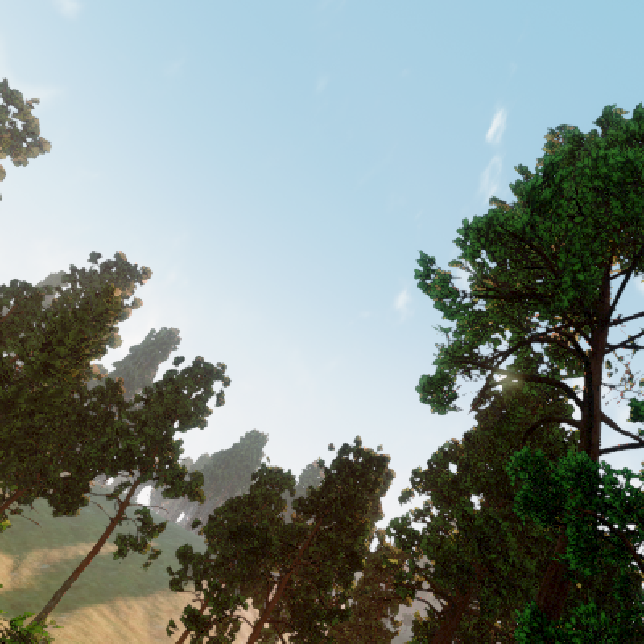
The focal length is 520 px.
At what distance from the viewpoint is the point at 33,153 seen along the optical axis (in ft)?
278

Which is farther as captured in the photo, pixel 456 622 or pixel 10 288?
pixel 10 288

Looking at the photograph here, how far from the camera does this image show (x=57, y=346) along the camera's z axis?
49025 millimetres

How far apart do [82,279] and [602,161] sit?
60.1 metres

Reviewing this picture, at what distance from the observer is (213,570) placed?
123 ft

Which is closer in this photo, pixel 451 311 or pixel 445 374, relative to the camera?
pixel 451 311

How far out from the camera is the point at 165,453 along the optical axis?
5010 cm

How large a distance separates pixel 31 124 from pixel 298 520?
71478 millimetres

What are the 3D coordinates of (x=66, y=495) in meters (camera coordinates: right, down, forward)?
(-22.64, 15.79, 46.40)

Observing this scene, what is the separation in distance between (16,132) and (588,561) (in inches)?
3556

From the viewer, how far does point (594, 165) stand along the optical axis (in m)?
25.3

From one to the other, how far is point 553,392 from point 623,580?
2076 cm

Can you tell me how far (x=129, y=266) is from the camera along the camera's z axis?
231 ft

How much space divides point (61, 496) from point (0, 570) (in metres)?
24.1

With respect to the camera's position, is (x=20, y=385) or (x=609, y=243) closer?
(x=609, y=243)

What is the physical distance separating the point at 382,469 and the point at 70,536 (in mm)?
64312

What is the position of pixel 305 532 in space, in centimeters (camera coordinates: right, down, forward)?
(-106, 1424, 3322)

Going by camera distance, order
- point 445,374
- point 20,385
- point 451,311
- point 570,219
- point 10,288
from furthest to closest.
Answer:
point 10,288 → point 20,385 → point 570,219 → point 445,374 → point 451,311

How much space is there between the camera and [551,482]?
51.8 ft

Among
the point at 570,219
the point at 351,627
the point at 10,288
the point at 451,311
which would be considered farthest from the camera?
the point at 10,288

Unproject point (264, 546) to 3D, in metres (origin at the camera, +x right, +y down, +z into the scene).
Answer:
(-3.30, 13.34, 29.19)

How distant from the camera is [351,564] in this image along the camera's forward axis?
29.4m

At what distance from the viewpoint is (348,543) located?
30773mm
